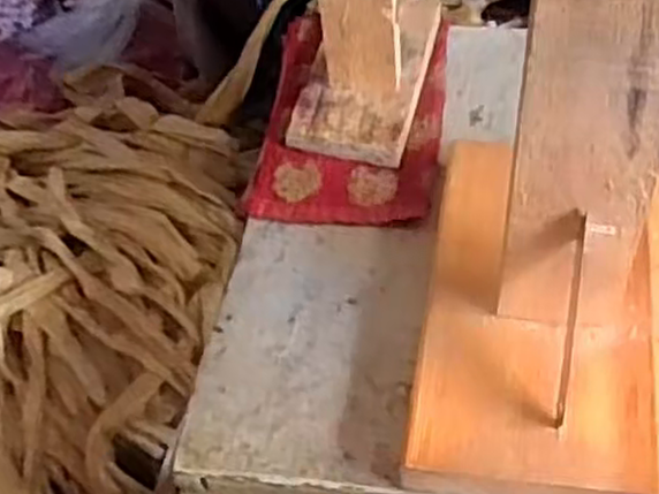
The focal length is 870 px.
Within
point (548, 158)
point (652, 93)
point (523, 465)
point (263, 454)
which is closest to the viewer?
point (652, 93)

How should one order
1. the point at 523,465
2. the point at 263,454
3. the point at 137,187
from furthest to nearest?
the point at 137,187 > the point at 263,454 > the point at 523,465

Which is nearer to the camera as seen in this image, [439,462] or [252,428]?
[439,462]

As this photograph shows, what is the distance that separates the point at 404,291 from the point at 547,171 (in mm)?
150

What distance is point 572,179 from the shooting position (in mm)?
348

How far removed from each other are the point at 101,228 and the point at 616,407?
42.4 centimetres

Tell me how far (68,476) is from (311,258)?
0.876 ft

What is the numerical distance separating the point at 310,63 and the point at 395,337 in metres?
0.22

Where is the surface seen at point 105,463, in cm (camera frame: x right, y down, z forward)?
(-15.7, 15.3, 63.5)

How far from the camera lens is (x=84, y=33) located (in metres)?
1.03

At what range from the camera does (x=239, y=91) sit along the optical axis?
0.79 meters

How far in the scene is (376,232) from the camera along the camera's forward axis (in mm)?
506

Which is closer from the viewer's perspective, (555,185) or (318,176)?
(555,185)

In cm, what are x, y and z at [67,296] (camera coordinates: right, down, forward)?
(-18.6, 3.5, 64.4)

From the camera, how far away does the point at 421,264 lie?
1.595 ft

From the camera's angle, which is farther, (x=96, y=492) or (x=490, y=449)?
(x=96, y=492)

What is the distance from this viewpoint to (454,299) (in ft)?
1.45

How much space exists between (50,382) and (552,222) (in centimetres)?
40.0

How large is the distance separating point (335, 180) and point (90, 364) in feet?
0.78

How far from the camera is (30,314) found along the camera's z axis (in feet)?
2.07

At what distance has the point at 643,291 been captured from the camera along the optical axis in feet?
1.43

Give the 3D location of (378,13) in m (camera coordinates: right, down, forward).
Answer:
(0.029, -0.135, 0.503)

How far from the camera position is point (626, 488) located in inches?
14.65
